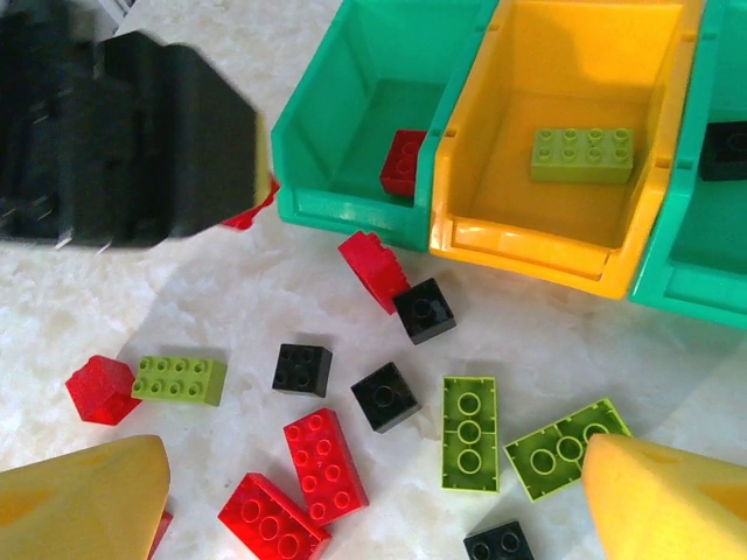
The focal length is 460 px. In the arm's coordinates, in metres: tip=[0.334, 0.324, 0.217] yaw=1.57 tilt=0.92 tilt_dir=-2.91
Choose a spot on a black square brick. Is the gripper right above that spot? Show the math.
Black square brick: pixel (424, 310)
Going straight down, the gripper lands at: (468, 483)
Offset right in the image ≈ -0.019 m
Offset up in the image ≈ 0.104 m
Image right, in the arm's axes = (cos(yaw), sin(yaw)) = (cos(1.57), sin(1.57)) = (0.001, 1.000)
Image up, in the arm's axes = (-sin(yaw), cos(yaw)) = (-1.000, 0.001)
Move = offset right × image right + offset up × image up = -0.019 × (0.001, 1.000) + 0.104 × (-1.000, 0.001) = (-0.104, -0.019) m
New position = tip + move = (0.334, 0.324) + (-0.104, -0.019) = (0.230, 0.305) m
Length of the move = √((-0.104)² + (-0.019)²) = 0.106 m
Lined up (within 0.02 m)? 0.106 ≥ 0.02, so no
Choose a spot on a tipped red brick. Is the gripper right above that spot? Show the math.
Tipped red brick: pixel (374, 268)
Going straight down, the gripper lands at: (468, 483)
Offset right in the image ≈ -0.040 m
Offset up in the image ≈ 0.117 m
Image right, in the arm's axes = (cos(yaw), sin(yaw)) = (cos(1.57), sin(1.57)) = (0.001, 1.000)
Image up, in the arm's axes = (-sin(yaw), cos(yaw)) = (-1.000, 0.001)
Move = offset right × image right + offset up × image up = -0.040 × (0.001, 1.000) + 0.117 × (-1.000, 0.001) = (-0.117, -0.040) m
New position = tip + move = (0.334, 0.324) + (-0.117, -0.040) = (0.217, 0.284) m
Length of the move = √((-0.117)² + (-0.040)²) = 0.124 m
Lined up (within 0.02 m)? 0.124 ≥ 0.02, so no
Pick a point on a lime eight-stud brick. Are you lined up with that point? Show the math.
Lime eight-stud brick: pixel (581, 154)
Going straight down, the gripper lands at: (468, 483)
Offset right in the image ≈ 0.095 m
Offset up in the image ≈ 0.204 m
Image right, in the arm's axes = (cos(yaw), sin(yaw)) = (cos(1.57), sin(1.57)) = (0.001, 1.000)
Image up, in the arm's axes = (-sin(yaw), cos(yaw)) = (-1.000, 0.001)
Move = offset right × image right + offset up × image up = 0.095 × (0.001, 1.000) + 0.204 × (-1.000, 0.001) = (-0.204, 0.095) m
New position = tip + move = (0.334, 0.324) + (-0.204, 0.095) = (0.130, 0.419) m
Length of the move = √((-0.204)² + 0.095²) = 0.225 m
Lined up (within 0.02 m)? 0.225 ≥ 0.02, so no
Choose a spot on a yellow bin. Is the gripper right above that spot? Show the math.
Yellow bin: pixel (531, 251)
Going straight down, the gripper lands at: (468, 483)
Offset right in the image ≈ 0.051 m
Offset up in the image ≈ 0.127 m
Image right, in the arm's axes = (cos(yaw), sin(yaw)) = (cos(1.57), sin(1.57)) = (0.001, 1.000)
Image up, in the arm's axes = (-sin(yaw), cos(yaw)) = (-1.000, 0.001)
Move = offset right × image right + offset up × image up = 0.051 × (0.001, 1.000) + 0.127 × (-1.000, 0.001) = (-0.127, 0.051) m
New position = tip + move = (0.334, 0.324) + (-0.127, 0.051) = (0.207, 0.375) m
Length of the move = √((-0.127)² + 0.051²) = 0.137 m
Lined up (within 0.02 m)? 0.137 ≥ 0.02, so no
